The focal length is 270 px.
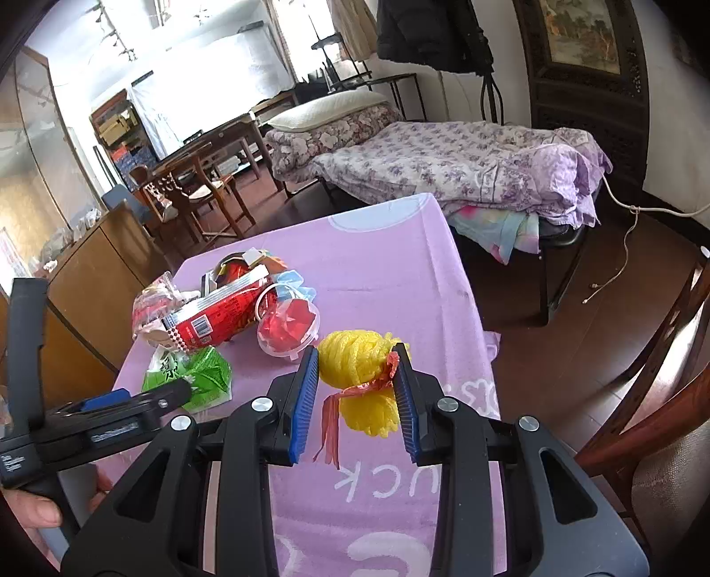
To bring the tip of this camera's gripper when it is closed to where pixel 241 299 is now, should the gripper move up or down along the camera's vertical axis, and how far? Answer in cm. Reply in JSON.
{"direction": "up", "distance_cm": 2.3}

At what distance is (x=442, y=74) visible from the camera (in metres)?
1.215

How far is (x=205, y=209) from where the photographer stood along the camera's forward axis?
8.380 feet

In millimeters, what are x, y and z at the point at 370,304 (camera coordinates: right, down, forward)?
(13, 19, 252)

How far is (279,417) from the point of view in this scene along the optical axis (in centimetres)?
7.3

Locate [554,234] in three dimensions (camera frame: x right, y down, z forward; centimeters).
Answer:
(44.8, -11.2, 49.3)

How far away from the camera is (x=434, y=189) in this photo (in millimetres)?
729

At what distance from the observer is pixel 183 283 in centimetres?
41.7

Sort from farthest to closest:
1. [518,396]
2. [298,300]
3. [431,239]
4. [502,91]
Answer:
1. [502,91]
2. [518,396]
3. [431,239]
4. [298,300]

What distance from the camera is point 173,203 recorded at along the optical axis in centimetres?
118.4

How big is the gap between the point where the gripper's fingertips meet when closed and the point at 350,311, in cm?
12.4

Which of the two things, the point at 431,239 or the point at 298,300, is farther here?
the point at 431,239

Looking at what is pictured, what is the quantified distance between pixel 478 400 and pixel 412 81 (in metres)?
2.043

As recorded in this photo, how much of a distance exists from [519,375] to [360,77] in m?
2.271

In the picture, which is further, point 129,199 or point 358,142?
point 129,199

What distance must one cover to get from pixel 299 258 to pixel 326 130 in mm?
1288

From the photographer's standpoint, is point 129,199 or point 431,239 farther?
point 129,199

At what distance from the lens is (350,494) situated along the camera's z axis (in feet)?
0.445

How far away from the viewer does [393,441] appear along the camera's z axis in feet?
0.512

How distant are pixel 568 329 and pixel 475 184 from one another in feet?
1.666

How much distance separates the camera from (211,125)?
260.9cm

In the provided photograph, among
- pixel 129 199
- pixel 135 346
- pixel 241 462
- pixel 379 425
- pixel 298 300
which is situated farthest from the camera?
pixel 129 199

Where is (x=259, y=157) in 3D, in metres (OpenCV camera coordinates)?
(-1.197, -1.569, 2.976)

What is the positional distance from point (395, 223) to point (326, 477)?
288 millimetres

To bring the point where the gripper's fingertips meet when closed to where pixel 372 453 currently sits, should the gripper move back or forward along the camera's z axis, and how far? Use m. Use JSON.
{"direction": "forward", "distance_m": 0.025}

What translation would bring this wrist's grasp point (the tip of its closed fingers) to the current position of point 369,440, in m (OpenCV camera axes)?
(0.008, 0.068, 0.032)

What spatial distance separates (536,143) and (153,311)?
1155mm
